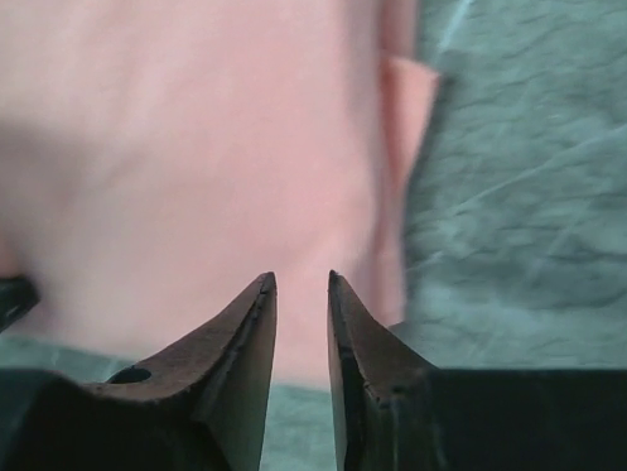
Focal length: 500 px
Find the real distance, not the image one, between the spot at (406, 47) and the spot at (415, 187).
about 0.054 m
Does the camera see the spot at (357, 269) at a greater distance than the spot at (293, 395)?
no
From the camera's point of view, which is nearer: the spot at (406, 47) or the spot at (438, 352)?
the spot at (406, 47)
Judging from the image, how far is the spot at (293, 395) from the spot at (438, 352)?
about 0.075 m
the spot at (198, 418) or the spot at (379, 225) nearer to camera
the spot at (198, 418)
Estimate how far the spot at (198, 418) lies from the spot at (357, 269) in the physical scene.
about 0.132 m
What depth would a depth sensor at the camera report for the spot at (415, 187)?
about 0.198 m
